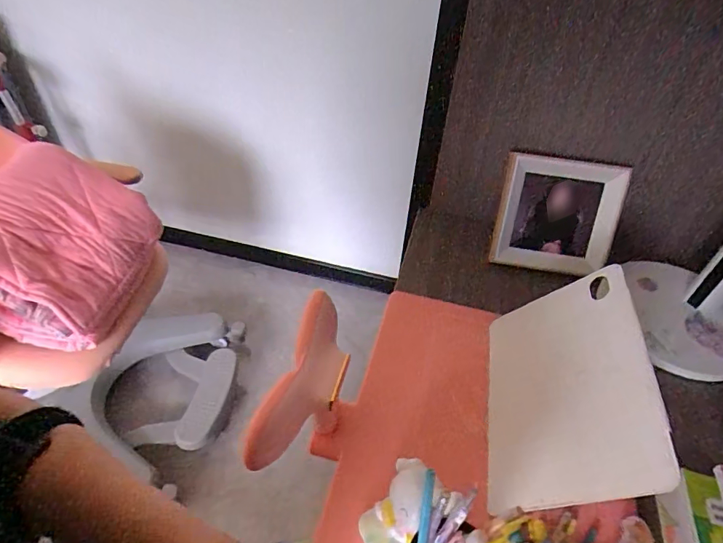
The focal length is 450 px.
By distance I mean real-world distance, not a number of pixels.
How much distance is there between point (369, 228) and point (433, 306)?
882 mm

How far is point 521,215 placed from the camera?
2.459ft

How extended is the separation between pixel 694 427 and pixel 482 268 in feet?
1.20

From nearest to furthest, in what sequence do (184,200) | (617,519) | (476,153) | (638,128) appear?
(617,519)
(638,128)
(476,153)
(184,200)

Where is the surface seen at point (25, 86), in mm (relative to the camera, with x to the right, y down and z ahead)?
(-1052, -579, 1406)

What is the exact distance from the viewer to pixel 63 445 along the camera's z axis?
0.26 metres

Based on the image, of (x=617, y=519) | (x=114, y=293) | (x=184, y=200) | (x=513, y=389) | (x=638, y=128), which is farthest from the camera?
(x=184, y=200)

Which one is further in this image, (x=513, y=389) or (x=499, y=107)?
(x=499, y=107)

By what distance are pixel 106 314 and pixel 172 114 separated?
675 mm

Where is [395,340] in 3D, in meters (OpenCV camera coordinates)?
(0.048, 0.097, 0.633)

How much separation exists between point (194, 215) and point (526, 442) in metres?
1.50

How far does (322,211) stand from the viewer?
151.7cm

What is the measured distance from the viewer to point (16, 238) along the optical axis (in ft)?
2.60

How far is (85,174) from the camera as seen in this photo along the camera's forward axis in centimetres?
92.8

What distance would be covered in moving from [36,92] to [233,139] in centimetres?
70.1

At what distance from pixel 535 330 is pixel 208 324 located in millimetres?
1072

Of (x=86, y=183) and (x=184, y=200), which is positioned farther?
(x=184, y=200)

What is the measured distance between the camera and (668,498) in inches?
19.31

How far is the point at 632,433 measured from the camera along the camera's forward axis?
40.6 centimetres

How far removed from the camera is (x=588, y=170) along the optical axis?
722mm

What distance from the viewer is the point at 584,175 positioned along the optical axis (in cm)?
72.4

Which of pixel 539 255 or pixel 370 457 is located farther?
pixel 539 255

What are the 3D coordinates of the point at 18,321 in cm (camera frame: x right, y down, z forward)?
(-61.6, 8.9, 80.7)
